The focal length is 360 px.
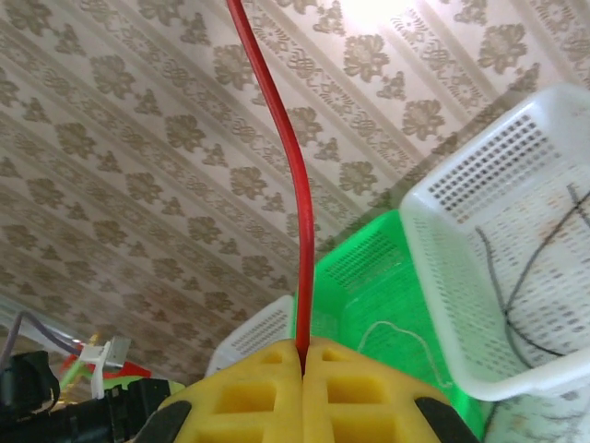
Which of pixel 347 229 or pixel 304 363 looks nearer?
pixel 304 363

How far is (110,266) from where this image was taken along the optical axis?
2.532 feet

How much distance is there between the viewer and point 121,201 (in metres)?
0.681

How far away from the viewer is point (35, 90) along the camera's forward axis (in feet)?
1.883

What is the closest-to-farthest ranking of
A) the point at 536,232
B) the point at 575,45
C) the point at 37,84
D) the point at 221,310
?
the point at 536,232 → the point at 575,45 → the point at 37,84 → the point at 221,310

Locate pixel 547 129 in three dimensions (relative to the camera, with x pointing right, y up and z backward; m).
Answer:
(0.340, 0.125, -0.485)

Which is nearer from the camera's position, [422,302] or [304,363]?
[304,363]

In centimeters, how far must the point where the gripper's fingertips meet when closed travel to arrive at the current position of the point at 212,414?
3.6

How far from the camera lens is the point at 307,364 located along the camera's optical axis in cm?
7.6

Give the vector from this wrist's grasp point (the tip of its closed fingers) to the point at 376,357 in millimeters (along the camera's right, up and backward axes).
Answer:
(121, -175, -460)

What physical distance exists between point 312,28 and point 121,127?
1.151 ft

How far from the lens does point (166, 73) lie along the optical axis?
0.551m

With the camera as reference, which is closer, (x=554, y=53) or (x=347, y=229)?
(x=554, y=53)

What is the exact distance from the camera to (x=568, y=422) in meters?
0.328

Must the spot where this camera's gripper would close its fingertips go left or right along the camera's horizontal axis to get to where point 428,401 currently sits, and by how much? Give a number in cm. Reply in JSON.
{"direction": "right", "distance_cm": 2.2}

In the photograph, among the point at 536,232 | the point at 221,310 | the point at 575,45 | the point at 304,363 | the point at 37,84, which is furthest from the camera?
the point at 221,310

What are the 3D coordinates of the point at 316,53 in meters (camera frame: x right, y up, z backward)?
(0.028, 0.247, -0.527)

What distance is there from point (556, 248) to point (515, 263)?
49 millimetres

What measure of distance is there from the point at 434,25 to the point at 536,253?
1.101 feet

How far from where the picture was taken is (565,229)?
435 mm

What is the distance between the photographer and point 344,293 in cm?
68.7

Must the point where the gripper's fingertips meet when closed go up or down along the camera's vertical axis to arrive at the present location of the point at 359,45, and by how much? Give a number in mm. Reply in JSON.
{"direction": "up", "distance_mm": 289}

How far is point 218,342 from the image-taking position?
89.1 cm

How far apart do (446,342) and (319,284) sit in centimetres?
33.8

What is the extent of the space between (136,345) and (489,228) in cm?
85.2

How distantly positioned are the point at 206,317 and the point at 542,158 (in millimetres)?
726

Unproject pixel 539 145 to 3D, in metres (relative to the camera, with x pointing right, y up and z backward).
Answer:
(0.338, 0.106, -0.497)
